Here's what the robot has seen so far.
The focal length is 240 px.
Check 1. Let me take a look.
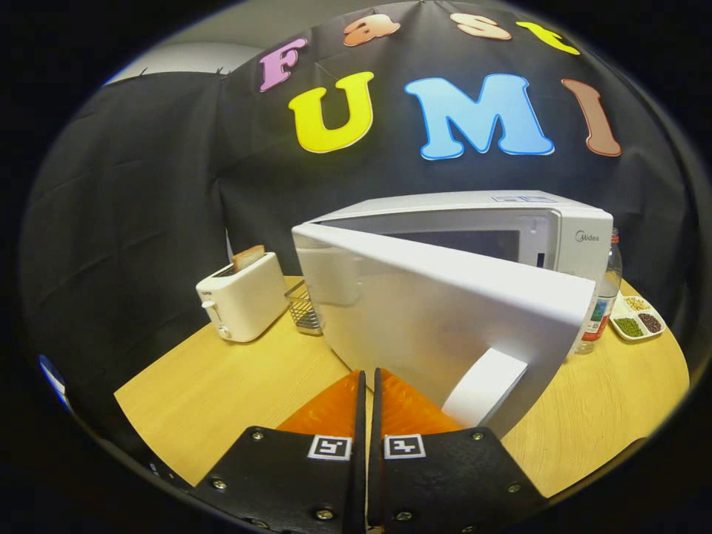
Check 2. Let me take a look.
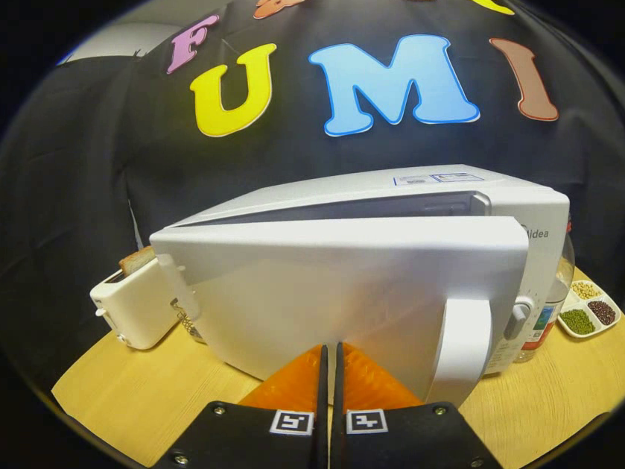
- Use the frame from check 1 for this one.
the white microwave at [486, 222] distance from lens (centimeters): 21
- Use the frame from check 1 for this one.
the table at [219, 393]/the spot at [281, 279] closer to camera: table at [219, 393]
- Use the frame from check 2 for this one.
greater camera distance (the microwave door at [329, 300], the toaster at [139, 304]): toaster
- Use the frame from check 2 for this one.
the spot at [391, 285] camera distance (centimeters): 11
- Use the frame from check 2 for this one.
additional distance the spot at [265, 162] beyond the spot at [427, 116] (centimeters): 18
